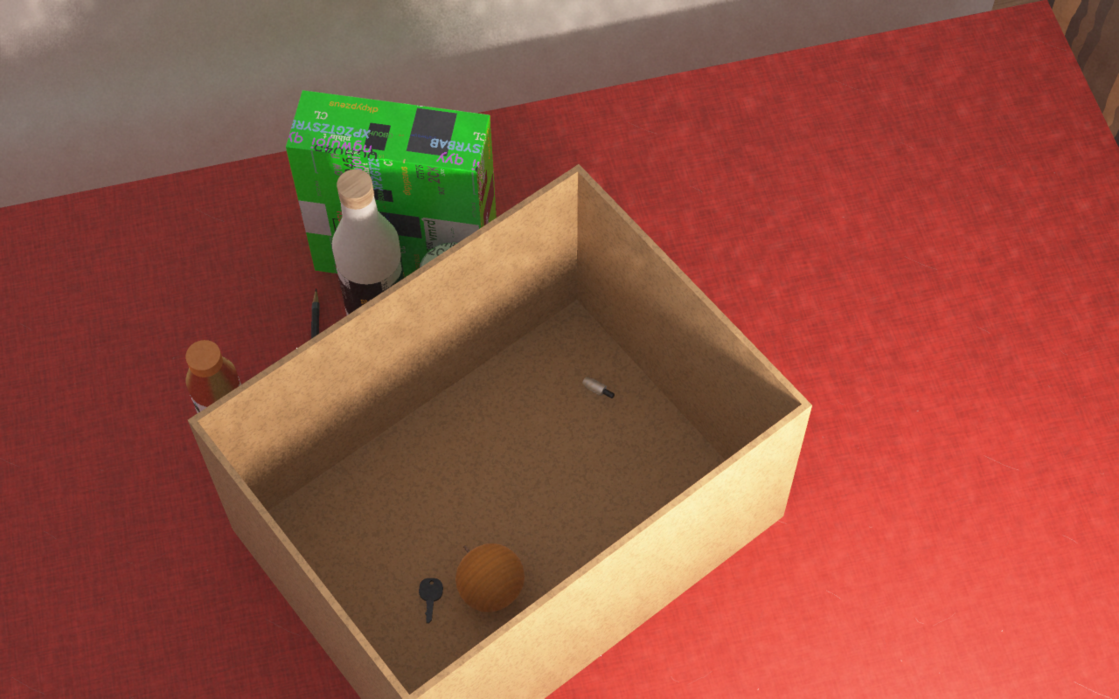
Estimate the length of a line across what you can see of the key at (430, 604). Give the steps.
Real size: about 3.9 cm
Edge pixels: (430, 577), (430, 621)
Size in the image = 621 - 577 = 44 px
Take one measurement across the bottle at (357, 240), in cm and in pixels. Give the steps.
Real size: about 5.8 cm
Edge pixels: (332, 246), (396, 232)
Size in the image = sqrt((396 - 332)^2 + (246 - 232)^2) = 66 px
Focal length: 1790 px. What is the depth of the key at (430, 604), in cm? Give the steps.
Distance from the camera = focal length * real size / size in the image = 1790 * 3.9 / 44 = 158.7 cm
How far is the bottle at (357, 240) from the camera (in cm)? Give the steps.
Distance from the camera = focal length * real size / size in the image = 1790 * 5.8 / 66 = 157.3 cm
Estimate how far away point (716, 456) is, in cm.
165.4
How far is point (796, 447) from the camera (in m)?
1.495
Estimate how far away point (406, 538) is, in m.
1.616
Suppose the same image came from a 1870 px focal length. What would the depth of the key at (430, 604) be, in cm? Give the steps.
Distance from the camera = focal length * real size / size in the image = 1870 * 3.9 / 44 = 165.8 cm
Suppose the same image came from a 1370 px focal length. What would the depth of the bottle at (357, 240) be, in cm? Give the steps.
Distance from the camera = focal length * real size / size in the image = 1370 * 5.8 / 66 = 120.4 cm
